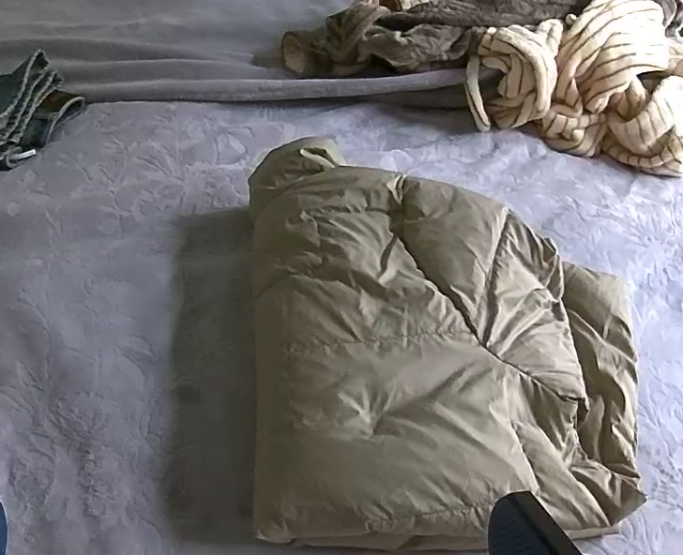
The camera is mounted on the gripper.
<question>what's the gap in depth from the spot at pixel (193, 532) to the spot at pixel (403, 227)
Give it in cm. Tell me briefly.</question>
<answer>By about 7.9 centimeters.</answer>
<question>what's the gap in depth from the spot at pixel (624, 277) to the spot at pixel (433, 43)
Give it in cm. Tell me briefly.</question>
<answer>By about 10.5 centimeters.</answer>
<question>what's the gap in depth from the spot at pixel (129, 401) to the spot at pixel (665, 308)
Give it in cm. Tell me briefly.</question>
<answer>By about 13.4 centimeters.</answer>
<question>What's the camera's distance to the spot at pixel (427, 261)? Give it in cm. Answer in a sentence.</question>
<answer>The spot at pixel (427, 261) sits about 42.4 centimeters away.</answer>
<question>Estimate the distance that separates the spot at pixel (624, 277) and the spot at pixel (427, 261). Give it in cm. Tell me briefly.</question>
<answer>~30.0 centimeters</answer>
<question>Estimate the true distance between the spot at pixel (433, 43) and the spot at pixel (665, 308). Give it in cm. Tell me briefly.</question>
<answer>Around 41.9 centimeters, point to point.</answer>
